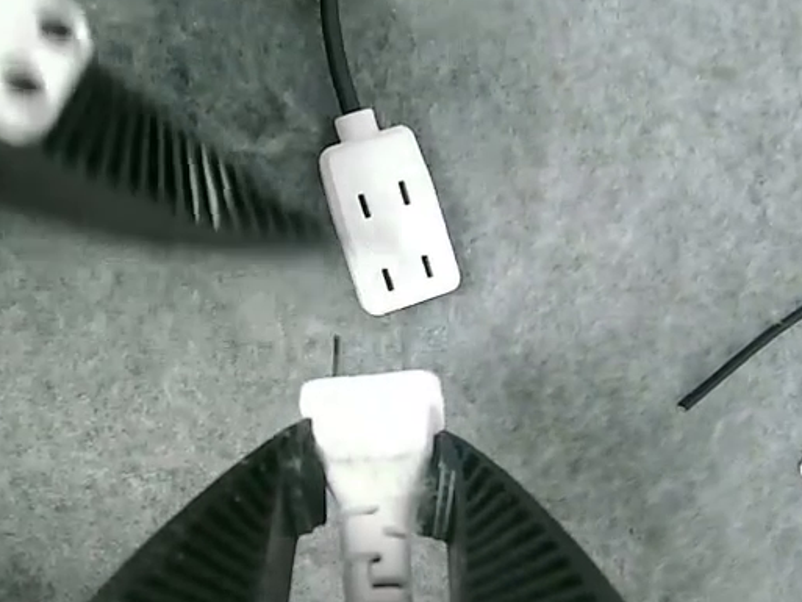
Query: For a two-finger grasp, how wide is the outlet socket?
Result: 3.0 cm
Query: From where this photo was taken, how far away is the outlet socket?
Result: 19.7 cm
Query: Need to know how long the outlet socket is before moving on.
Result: 5.6 cm
